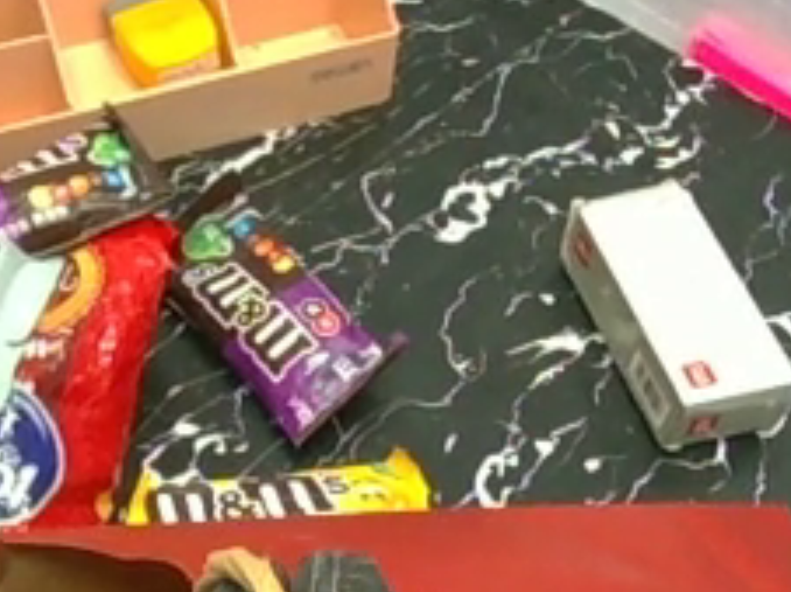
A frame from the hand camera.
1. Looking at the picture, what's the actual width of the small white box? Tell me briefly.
Looks like 62 mm.
